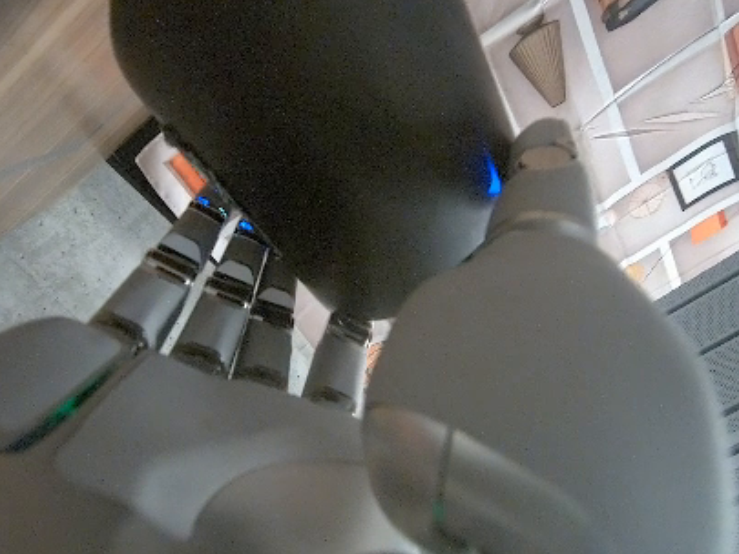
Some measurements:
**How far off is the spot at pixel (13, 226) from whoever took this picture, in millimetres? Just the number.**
574

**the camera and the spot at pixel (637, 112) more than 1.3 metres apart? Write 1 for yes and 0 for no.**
0

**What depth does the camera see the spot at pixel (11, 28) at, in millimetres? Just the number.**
168

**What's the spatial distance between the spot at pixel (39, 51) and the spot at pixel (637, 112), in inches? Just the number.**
33.0

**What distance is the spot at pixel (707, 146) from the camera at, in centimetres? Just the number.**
78.6

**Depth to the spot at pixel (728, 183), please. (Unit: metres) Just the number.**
0.824

